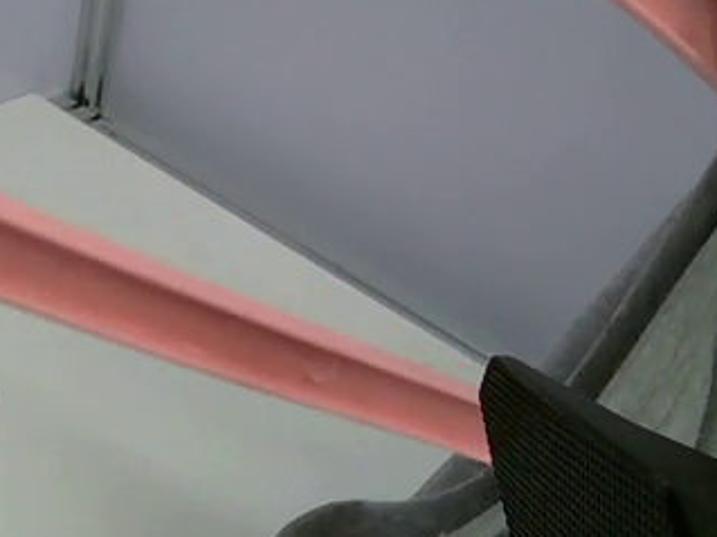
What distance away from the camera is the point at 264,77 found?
86.3 centimetres

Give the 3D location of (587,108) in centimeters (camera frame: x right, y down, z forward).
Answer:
(18.3, -12.9, 73.5)

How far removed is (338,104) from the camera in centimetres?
83.8

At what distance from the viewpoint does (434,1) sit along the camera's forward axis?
2.470 feet

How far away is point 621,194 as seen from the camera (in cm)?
75.4

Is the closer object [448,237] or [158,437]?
[158,437]

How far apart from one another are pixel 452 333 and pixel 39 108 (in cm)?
48.1

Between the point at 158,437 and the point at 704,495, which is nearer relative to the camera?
the point at 704,495

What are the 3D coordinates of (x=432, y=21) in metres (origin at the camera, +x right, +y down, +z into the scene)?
(0.061, -0.211, 0.761)

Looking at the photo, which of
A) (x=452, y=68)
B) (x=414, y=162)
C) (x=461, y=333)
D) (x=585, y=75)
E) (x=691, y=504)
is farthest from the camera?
(x=461, y=333)

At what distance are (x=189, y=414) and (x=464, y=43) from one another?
1.267 feet

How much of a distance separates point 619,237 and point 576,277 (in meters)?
0.06

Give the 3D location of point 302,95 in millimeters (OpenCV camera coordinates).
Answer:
(-56, -168, 851)

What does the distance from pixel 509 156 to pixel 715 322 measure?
22.70 inches

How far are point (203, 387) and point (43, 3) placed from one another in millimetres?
451

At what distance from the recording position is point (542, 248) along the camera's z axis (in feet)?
2.65

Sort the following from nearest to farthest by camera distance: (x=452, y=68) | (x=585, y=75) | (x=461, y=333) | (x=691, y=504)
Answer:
(x=691, y=504)
(x=585, y=75)
(x=452, y=68)
(x=461, y=333)

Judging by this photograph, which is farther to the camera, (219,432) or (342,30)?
(342,30)

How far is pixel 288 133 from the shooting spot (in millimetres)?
878

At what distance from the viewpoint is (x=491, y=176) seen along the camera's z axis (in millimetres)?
800

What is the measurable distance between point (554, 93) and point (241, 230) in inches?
11.80

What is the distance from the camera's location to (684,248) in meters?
0.21

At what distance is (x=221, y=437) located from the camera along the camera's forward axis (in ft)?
2.03
